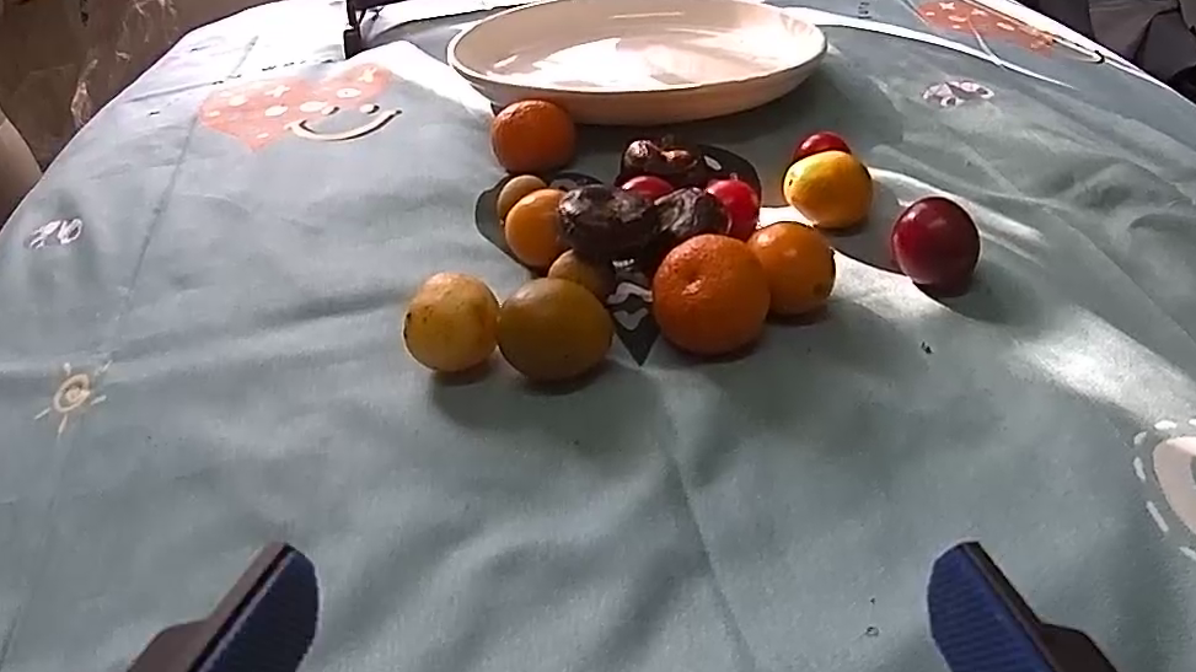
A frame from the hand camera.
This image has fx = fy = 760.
Suppose a caption reads 'the large orange at pixel (712, 293) appears on the right side of the yellow fruit at pixel (451, 315)'. Is the caption in error? -> no
To place a cup beside the large orange at pixel (712, 293) on the side away from the yellow fruit at pixel (451, 315), should it go right or left of the large orange at pixel (712, 293) in the image? -> right
